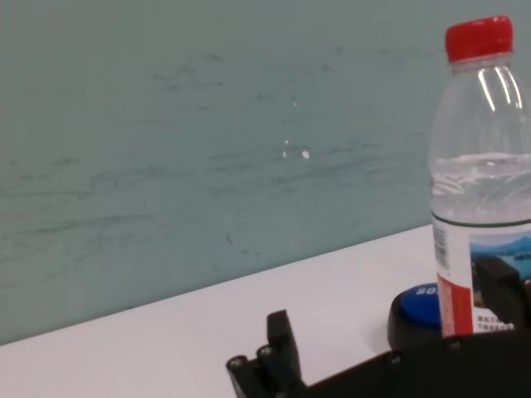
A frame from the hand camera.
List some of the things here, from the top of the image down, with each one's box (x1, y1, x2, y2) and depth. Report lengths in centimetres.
clear plastic water bottle: [429, 16, 531, 336]; 25.3 cm
blue and black button: [387, 284, 441, 349]; 35.6 cm

